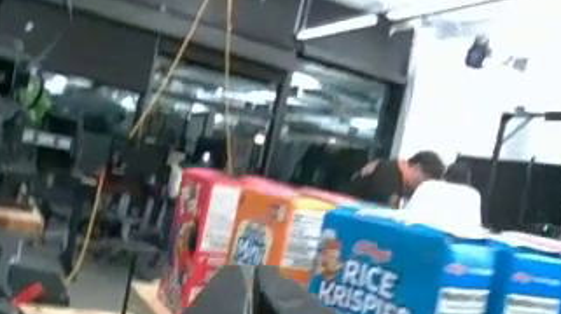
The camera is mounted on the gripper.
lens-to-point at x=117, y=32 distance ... 3.9 m
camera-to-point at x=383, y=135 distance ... 4.6 m
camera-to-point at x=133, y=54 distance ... 3.9 m
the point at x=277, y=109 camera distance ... 4.3 m
